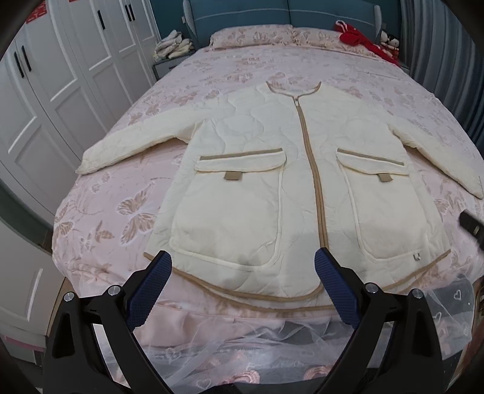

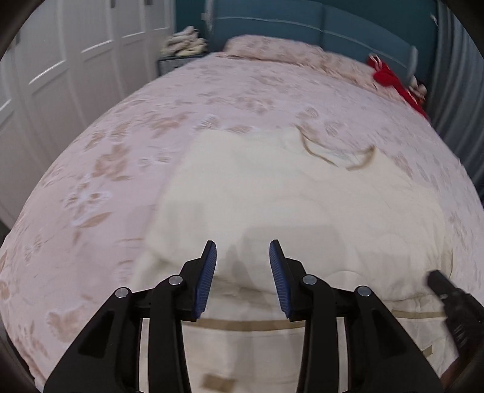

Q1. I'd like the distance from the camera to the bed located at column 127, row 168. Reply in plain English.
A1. The camera sees the bed located at column 127, row 168 at a depth of 290 mm.

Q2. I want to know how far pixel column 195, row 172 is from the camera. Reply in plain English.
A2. Along the camera's viewing axis, pixel column 195, row 172 is 231 mm out.

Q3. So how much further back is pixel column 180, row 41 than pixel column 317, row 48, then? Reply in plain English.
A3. Relative to the camera, pixel column 180, row 41 is deeper than pixel column 317, row 48 by 193 mm.

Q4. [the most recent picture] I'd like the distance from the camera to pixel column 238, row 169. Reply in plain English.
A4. The depth of pixel column 238, row 169 is 231 mm.

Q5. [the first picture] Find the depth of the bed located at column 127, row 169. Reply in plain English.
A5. The bed located at column 127, row 169 appears at a camera distance of 397 mm.

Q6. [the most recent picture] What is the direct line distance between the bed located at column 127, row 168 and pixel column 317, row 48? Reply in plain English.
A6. Going straight from the bed located at column 127, row 168 to pixel column 317, row 48 covers 1429 mm.

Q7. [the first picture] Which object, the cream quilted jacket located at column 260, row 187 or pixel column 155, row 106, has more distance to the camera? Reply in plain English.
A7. As for the cream quilted jacket located at column 260, row 187 and pixel column 155, row 106, the farther away is pixel column 155, row 106.

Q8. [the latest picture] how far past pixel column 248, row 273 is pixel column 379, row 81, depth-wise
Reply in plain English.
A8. Pixel column 379, row 81 sits deeper in the scene than pixel column 248, row 273, by 687 mm.

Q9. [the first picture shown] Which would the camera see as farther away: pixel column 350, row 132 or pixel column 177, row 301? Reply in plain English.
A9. As for pixel column 350, row 132 and pixel column 177, row 301, the farther away is pixel column 350, row 132.

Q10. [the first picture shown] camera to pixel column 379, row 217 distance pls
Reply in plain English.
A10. From where the picture was taken, pixel column 379, row 217 is about 222 mm away.

